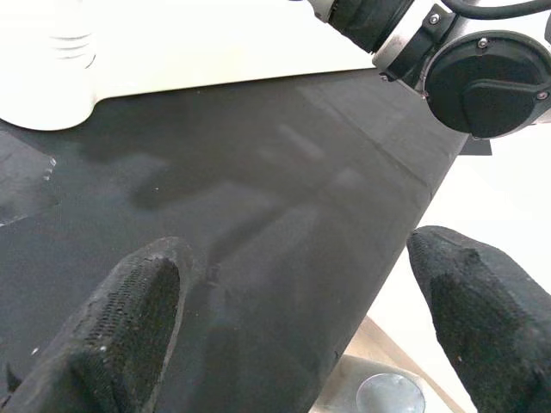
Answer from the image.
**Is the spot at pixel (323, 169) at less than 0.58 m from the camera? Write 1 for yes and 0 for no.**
1

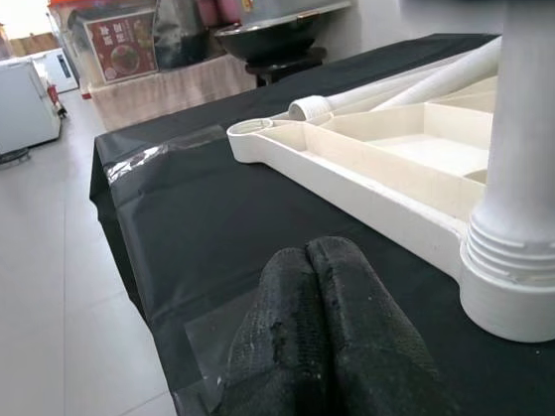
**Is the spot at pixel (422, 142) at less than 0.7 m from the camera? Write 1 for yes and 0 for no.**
1

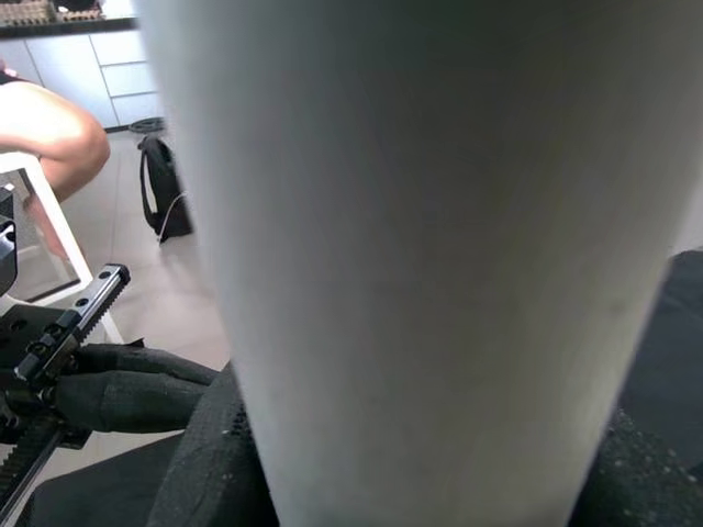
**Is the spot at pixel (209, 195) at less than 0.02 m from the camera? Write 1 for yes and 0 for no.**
0

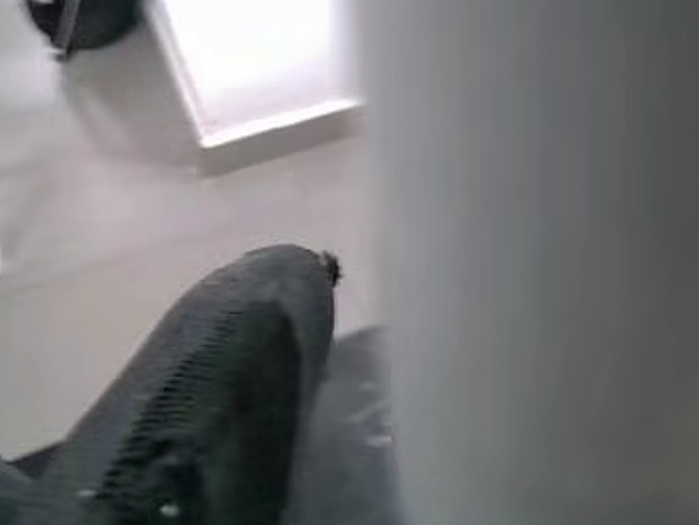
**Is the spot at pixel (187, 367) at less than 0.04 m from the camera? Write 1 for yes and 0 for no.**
0

